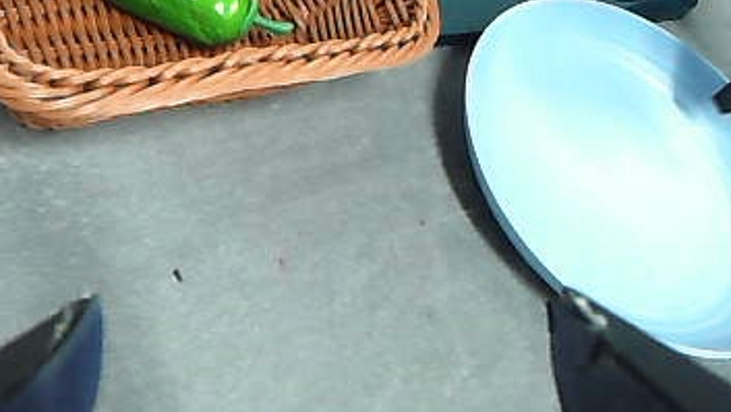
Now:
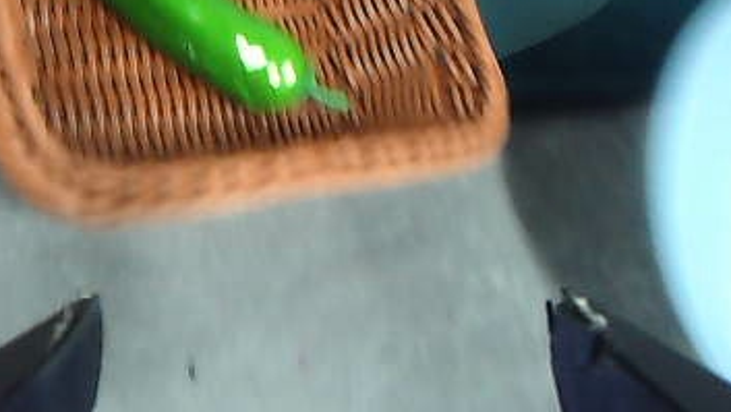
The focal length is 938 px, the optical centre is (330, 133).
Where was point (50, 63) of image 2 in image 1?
[13, 20]
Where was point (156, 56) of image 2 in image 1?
[112, 11]
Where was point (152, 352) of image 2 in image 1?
[137, 262]
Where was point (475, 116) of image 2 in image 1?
[408, 21]
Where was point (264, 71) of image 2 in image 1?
[210, 4]
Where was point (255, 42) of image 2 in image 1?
out of view
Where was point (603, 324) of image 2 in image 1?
on the gripper
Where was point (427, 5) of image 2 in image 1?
out of view
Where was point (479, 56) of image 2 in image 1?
out of view
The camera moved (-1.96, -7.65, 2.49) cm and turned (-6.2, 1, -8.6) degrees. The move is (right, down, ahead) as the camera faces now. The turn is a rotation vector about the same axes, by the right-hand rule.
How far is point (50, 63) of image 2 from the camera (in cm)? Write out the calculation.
Match in image 1: (13, 20)
Lens distortion: small
Without the rotation = (13, 20) rotated by (6.2, -1, 8.6) degrees = (16, -135)
Disparity in y = -135 - 63 = -198 px
Pixels from centre = -135 - 133 = -268 px
Depth = (focal length * move down - pixels from centre * move ahead) / disparity = (938 * (-7.65) - (-268) * 2.49) / (-198) = (-7175.7 - (-667.32)) / (-198) = -6508.38 / (-198) = 32.9 cm
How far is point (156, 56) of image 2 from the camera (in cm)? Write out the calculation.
Match in image 1: (112, 11)
Lens distortion: small
Without the rotation = (112, 11) rotated by (6.2, -1, 8.6) degrees = (119, -128)
Disparity in y = -128 - 56 = -184 px
Pixels from centre = -128 - 133 = -261 px
Depth = (focal length * move down - pixels from centre * move ahead) / disparity = (938 * (-7.65) - (-261) * 2.49) / (-184) = (-7175.7 - (-649.89)) / (-184) = -6525.81 / (-184) = 35.5 cm
